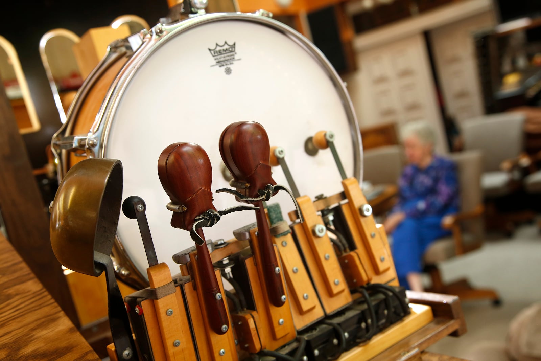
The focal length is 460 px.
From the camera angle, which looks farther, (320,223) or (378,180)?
(378,180)

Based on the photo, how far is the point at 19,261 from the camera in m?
0.75

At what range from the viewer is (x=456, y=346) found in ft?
8.36

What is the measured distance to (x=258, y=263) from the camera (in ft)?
2.32

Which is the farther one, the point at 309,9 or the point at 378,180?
the point at 309,9

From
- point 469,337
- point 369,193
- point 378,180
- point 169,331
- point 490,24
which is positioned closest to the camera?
point 169,331

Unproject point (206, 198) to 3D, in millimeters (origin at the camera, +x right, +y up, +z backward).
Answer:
(-86, -24, -616)

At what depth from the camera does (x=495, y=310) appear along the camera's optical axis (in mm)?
2863

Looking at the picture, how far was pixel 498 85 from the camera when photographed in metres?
5.23

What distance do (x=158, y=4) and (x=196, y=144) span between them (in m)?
1.02

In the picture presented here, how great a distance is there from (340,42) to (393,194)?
139 inches

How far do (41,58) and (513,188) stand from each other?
3864 mm

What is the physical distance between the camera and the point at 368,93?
712 centimetres

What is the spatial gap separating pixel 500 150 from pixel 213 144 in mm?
4223

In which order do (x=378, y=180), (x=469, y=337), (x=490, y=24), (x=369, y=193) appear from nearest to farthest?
(x=469, y=337) → (x=369, y=193) → (x=378, y=180) → (x=490, y=24)

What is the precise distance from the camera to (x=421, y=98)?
6.62 meters

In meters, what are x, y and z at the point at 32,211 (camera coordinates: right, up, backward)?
(-0.58, -0.08, -1.12)

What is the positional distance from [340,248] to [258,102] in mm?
316

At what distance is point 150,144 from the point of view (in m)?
0.76

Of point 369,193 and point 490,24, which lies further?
point 490,24

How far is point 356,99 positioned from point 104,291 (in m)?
6.48

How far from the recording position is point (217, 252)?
2.33 feet

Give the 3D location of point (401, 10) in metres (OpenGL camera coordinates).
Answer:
(1.84, 2.39, -6.45)
